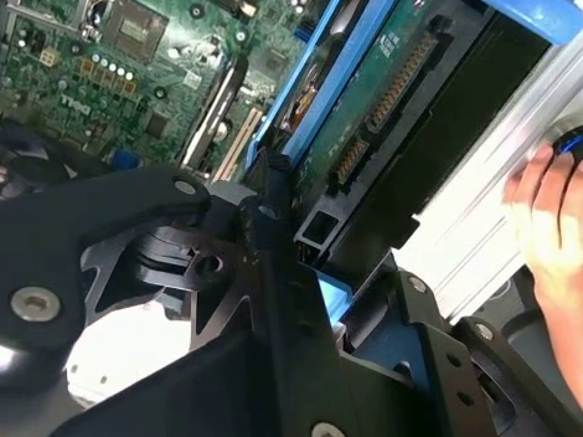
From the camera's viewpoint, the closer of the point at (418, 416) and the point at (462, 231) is the point at (418, 416).
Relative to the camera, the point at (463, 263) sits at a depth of 0.538m.
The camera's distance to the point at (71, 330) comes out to 0.066m.
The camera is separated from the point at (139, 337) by 0.599m.
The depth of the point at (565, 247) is 0.439m.
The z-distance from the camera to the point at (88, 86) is 0.417m.
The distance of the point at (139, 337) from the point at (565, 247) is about 0.475m.
